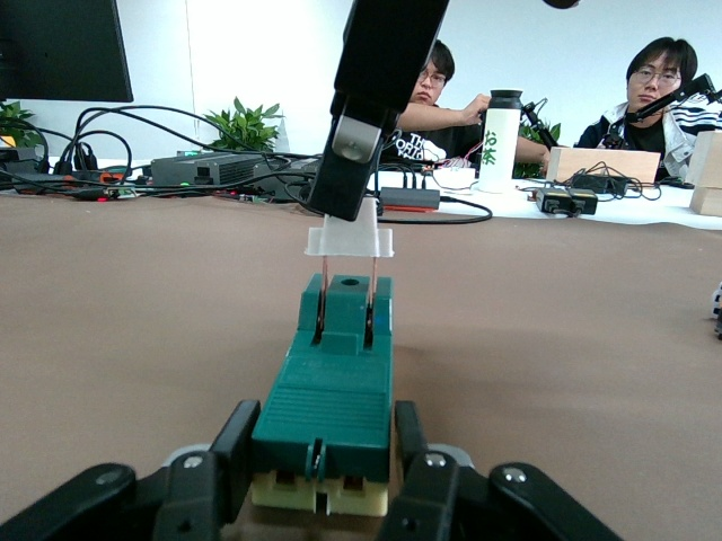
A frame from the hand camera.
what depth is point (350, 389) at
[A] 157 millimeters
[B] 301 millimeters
[A]
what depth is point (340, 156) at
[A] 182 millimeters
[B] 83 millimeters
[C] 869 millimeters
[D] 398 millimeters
[A]
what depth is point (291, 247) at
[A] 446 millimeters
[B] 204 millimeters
[A]
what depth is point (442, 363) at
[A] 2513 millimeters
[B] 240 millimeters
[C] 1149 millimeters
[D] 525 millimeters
[B]
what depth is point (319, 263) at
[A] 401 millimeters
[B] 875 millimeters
[A]
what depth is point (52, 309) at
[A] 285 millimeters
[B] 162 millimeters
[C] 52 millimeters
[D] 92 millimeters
[A]
